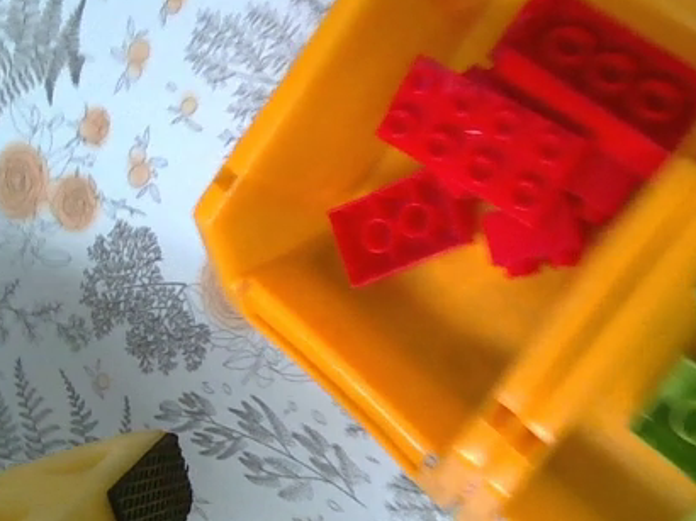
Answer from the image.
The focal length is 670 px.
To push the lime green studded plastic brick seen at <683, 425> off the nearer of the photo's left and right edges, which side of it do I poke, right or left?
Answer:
left
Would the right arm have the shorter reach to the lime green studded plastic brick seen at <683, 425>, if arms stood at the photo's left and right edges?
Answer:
yes
